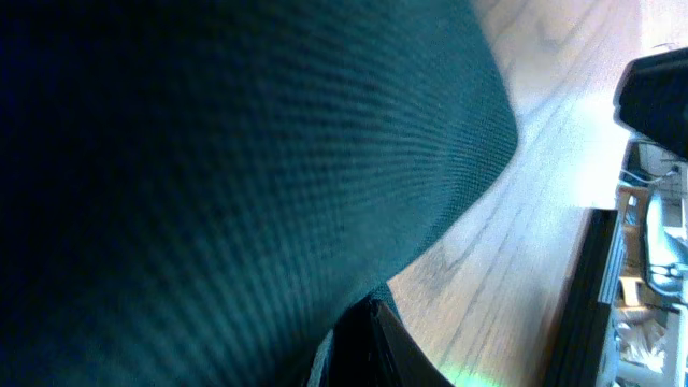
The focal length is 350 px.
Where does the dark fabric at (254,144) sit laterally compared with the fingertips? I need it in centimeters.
Left by 1.8 cm
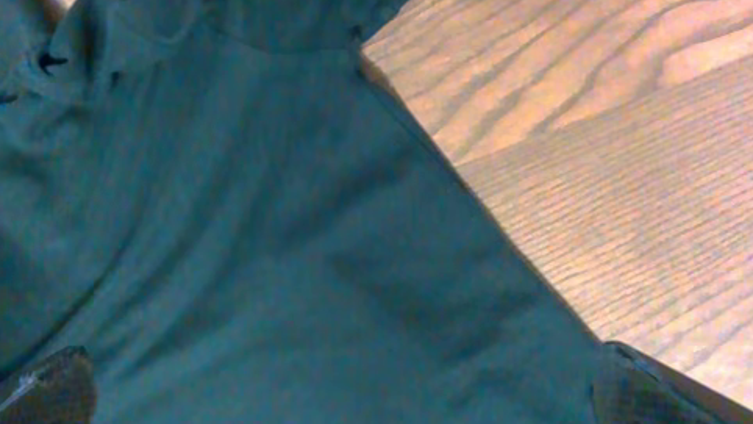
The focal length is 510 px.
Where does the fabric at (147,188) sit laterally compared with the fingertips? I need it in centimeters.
Left by 12.5 cm
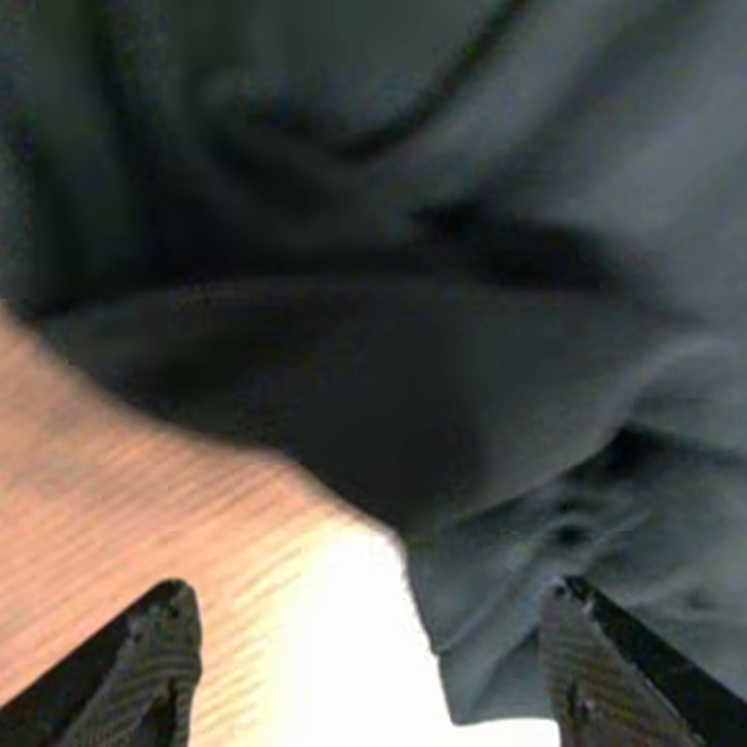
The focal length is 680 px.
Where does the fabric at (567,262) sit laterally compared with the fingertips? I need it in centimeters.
Right by 4.7 cm
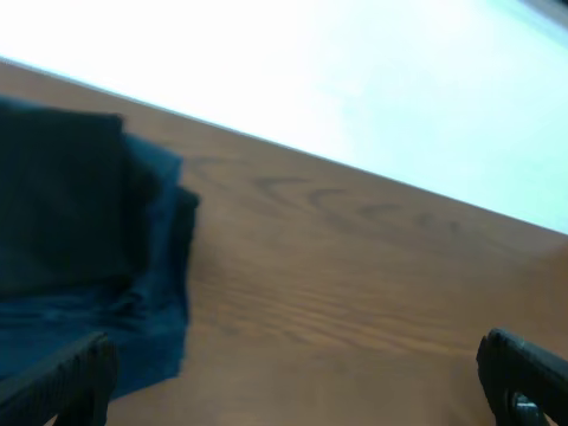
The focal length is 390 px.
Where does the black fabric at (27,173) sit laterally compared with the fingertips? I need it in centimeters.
Left by 23.3 cm
